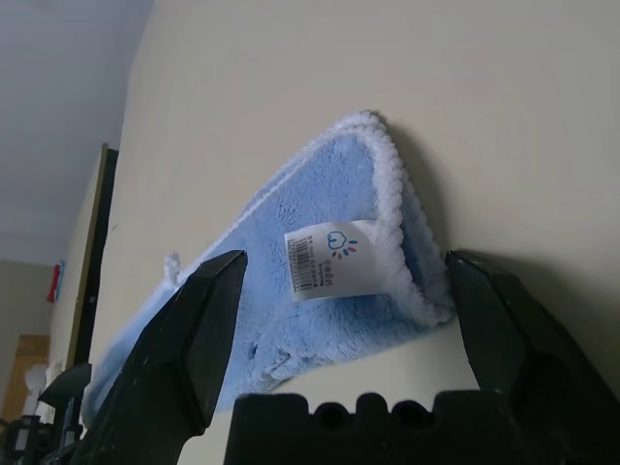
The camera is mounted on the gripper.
Depth reading at the white printed label at pixel (333, 260)? I need it in inches.
That's 4.2 inches.

the camera and the surface at (483, 245) less than 2 inches apart? Reply YES or NO.
NO

What's the distance from my viewpoint to the surface at (500, 266)? I need it in inches.
It's 3.9 inches away.

Tell me if the surface at (533, 34) is nearer to the camera than 2 inches. Reply YES or NO.
NO

The surface at (511, 237) is less than 5 inches from camera, true? Reply YES or NO.
YES

Compared with the surface at (526, 274), is the surface at (157, 391) closer to the camera? Reply YES or NO.
YES

Any idea how far the white printed label at pixel (333, 260) is from the surface at (483, 245)? I need it in inches.
roughly 1.6 inches

